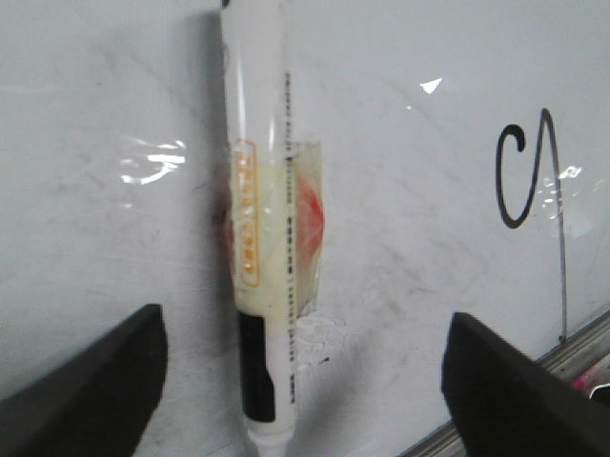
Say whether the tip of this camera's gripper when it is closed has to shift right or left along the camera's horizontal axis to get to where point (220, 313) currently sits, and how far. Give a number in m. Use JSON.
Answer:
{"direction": "left", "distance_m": 0.024}

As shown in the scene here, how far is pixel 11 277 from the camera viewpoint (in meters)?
0.108

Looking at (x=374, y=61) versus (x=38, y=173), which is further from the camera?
(x=374, y=61)

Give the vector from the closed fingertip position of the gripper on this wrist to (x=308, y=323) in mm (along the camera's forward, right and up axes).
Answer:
(35, 1, -4)

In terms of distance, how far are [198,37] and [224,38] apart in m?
0.017

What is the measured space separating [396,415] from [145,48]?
15.1 centimetres

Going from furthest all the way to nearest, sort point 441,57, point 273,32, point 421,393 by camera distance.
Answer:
point 421,393
point 441,57
point 273,32

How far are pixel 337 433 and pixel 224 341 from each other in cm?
6.0

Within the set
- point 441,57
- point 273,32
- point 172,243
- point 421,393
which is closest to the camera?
point 273,32

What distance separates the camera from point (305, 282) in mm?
146

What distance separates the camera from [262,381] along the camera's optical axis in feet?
0.381

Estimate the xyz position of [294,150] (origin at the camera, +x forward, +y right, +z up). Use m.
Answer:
(0.136, -0.003, 0.017)

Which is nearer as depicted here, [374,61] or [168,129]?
[168,129]

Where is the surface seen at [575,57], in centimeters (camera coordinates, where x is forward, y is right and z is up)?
(18.9, 10.7, 6.1)

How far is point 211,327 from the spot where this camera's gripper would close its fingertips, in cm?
3.2

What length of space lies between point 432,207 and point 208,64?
0.302 feet

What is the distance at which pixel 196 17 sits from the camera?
0.116 m

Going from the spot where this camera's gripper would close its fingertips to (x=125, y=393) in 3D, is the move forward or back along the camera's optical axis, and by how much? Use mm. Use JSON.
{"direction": "back", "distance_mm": 26}

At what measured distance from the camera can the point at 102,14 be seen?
0.106 m

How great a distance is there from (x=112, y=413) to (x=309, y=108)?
9.1 centimetres

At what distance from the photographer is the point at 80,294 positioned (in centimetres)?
11.6

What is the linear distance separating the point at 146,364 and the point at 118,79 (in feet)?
0.213

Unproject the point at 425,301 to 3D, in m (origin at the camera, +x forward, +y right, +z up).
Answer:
(0.175, 0.044, -0.034)

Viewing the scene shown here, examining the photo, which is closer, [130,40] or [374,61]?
[130,40]

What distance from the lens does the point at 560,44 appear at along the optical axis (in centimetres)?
18.3

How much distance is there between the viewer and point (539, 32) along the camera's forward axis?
176 millimetres

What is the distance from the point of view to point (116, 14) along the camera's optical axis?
10.8 cm
